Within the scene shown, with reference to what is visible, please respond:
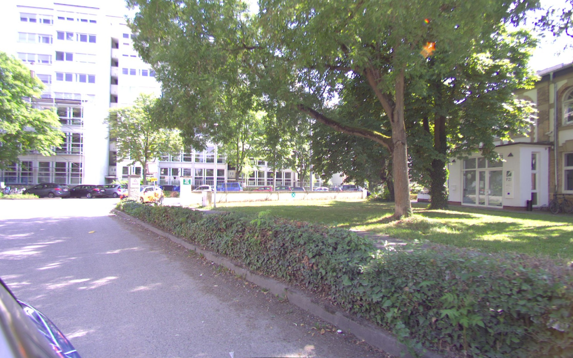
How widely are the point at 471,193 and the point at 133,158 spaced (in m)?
36.8

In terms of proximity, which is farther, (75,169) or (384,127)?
(75,169)

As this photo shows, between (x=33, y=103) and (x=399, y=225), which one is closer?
(x=399, y=225)

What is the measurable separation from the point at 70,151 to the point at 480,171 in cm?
4438

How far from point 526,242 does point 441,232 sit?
6.21ft

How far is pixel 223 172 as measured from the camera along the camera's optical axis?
54.9 m

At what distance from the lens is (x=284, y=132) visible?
51.1 ft

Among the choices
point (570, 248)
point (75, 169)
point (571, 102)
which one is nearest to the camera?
point (570, 248)

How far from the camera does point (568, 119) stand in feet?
54.7

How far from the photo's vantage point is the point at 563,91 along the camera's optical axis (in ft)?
54.3

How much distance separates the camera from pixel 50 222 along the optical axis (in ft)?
38.2

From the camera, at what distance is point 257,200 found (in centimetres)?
2213

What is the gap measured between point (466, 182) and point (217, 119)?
21174mm

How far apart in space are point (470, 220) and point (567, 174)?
11.7 metres

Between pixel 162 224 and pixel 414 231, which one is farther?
pixel 162 224

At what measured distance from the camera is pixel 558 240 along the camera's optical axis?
6592 mm

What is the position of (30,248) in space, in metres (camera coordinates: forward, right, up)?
(6.99, -5.90, -1.61)

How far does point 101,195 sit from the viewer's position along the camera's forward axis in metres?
32.4

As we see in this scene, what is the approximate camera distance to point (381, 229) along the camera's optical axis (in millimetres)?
7831

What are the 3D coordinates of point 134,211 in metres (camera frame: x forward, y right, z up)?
(12.75, -6.32, -1.37)

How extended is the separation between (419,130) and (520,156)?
24.0 feet

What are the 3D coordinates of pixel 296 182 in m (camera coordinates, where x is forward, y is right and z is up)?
(62.68, 3.11, -0.84)

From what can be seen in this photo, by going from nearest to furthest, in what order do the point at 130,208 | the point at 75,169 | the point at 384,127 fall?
the point at 130,208 < the point at 384,127 < the point at 75,169
